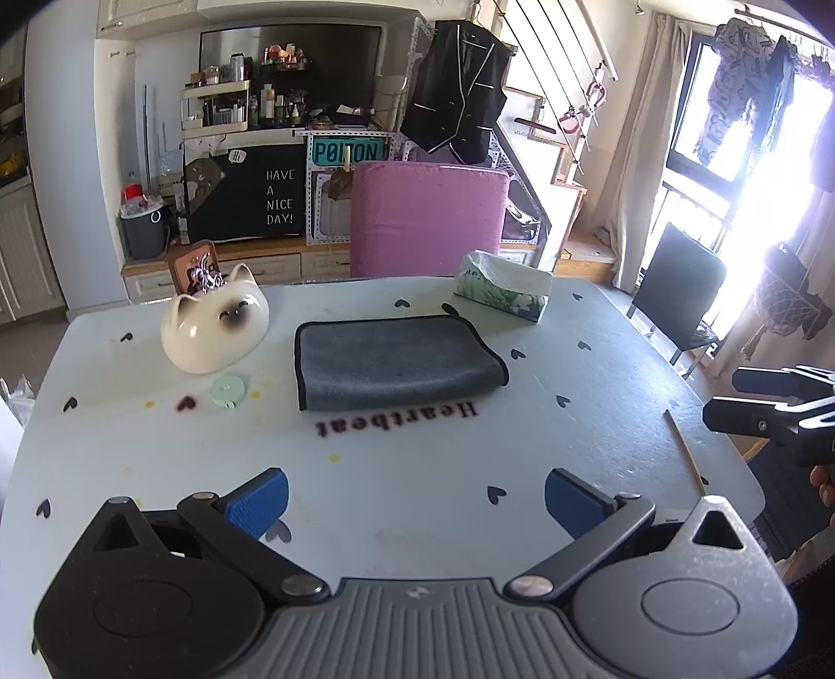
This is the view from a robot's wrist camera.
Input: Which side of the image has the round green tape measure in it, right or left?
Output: Left
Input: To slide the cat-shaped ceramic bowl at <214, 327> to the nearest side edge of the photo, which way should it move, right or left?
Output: Left
